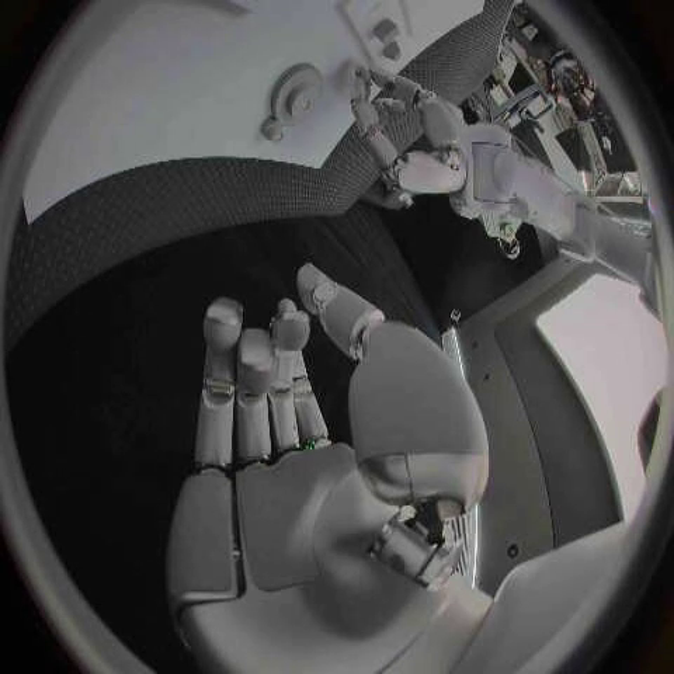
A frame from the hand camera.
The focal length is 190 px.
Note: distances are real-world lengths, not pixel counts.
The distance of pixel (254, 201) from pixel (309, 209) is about 0.210 m.
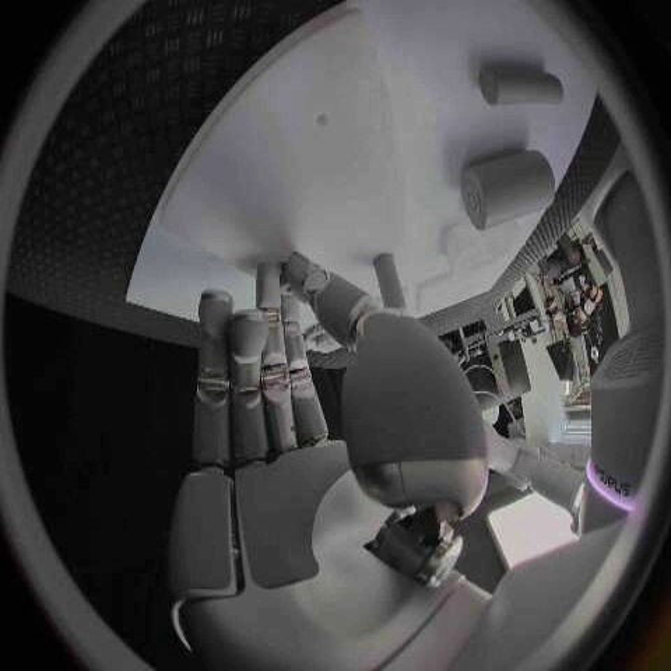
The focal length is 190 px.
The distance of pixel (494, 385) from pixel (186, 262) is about 1.495 m.
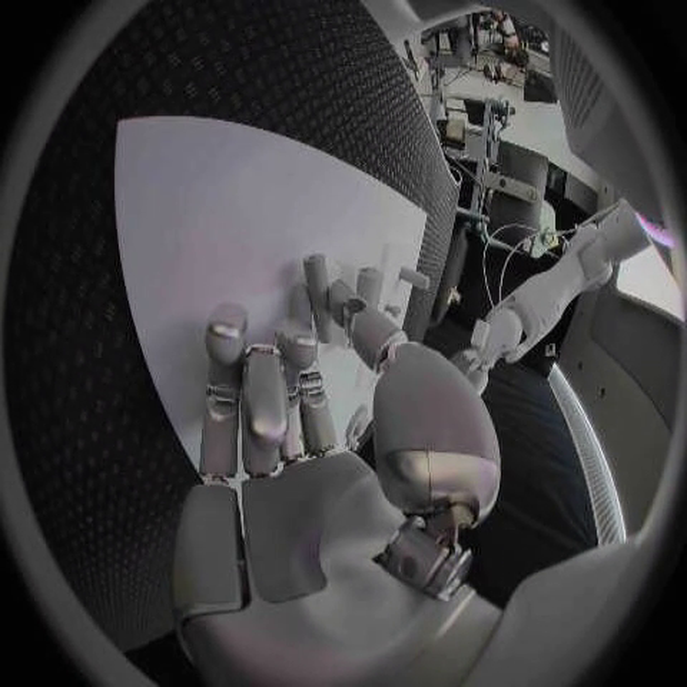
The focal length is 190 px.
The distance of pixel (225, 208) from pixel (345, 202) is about 0.095 m.
